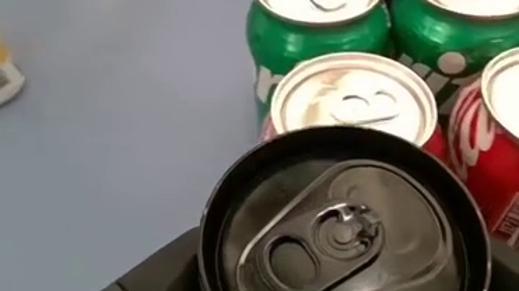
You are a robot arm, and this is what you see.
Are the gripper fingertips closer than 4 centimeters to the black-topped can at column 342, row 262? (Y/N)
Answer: Y
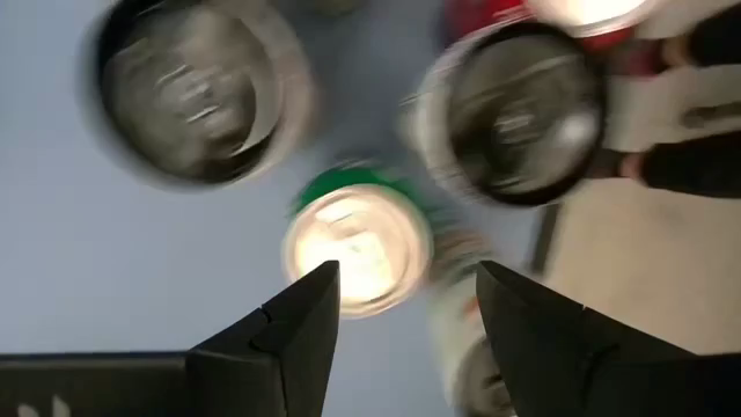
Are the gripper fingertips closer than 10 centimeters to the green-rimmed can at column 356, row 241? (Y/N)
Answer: Y
